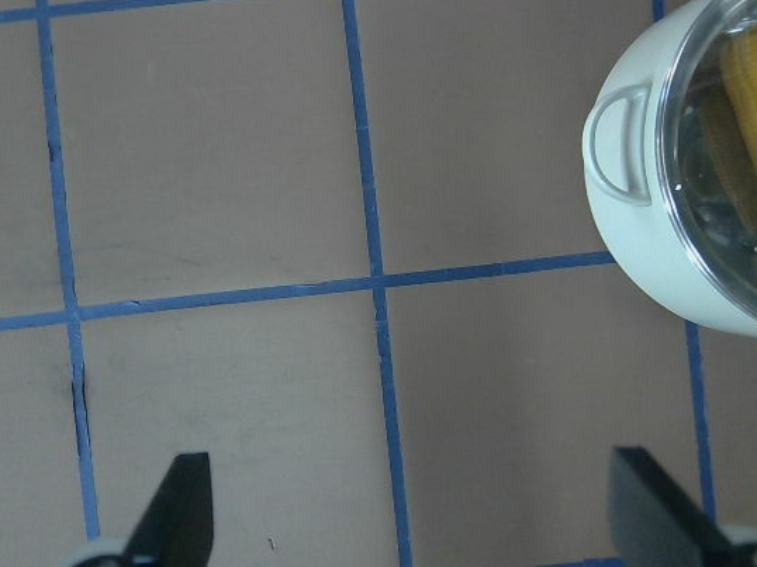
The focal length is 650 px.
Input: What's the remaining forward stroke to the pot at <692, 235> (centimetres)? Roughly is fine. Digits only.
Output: 21
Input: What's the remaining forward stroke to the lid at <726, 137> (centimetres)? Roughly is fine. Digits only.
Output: 30
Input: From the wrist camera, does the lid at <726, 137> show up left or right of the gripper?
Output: right
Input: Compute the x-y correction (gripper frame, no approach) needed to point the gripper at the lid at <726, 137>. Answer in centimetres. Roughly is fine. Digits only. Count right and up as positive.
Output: (25, 9)
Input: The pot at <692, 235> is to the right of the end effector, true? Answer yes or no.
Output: Yes.
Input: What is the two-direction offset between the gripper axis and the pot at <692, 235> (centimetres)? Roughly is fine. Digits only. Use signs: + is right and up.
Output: (18, 3)
